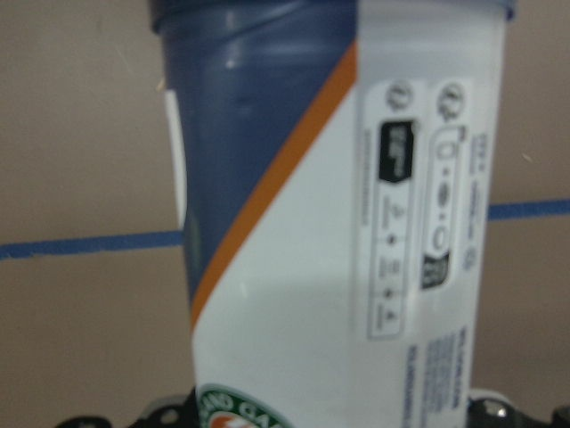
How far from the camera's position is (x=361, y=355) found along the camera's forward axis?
0.305 ft

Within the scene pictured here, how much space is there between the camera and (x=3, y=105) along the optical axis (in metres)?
0.246

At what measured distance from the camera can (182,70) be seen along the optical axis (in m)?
0.075

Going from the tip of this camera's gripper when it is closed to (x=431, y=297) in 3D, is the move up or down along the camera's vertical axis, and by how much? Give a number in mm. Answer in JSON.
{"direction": "up", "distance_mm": 23}

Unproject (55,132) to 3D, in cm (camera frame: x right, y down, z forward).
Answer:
(-13.9, -5.0, 24.9)

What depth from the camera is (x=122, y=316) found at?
0.261 m

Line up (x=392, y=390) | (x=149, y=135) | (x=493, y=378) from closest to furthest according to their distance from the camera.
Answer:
(x=392, y=390)
(x=149, y=135)
(x=493, y=378)

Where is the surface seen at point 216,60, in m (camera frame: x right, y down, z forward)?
(-0.012, -0.026, 0.070)

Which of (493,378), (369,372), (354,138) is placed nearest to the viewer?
(354,138)

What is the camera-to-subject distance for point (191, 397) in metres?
0.120

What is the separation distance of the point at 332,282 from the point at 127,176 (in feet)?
0.670

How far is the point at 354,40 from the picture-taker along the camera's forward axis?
0.068m

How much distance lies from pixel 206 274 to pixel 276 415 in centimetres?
3.2

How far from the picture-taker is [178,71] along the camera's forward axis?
76mm

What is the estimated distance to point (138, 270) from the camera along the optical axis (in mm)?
258

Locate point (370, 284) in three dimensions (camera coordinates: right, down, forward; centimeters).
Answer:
(1.9, 1.6, 9.5)

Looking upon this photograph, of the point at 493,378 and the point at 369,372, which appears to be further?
the point at 493,378

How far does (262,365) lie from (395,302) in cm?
5.8

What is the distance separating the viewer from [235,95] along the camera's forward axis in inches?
2.90

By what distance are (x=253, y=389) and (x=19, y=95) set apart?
0.814 ft

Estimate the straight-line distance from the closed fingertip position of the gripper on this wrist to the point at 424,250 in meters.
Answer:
0.062

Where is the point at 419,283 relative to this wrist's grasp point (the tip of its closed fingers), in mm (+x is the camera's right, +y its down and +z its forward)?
(40, -31, 1)

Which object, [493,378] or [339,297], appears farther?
[493,378]

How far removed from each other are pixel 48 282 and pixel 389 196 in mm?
242

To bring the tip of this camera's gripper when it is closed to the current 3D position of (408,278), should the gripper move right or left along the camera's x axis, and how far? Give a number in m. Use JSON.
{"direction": "right", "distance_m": 0.029}

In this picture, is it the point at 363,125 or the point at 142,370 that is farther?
the point at 142,370

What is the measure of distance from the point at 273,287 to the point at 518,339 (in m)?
0.253
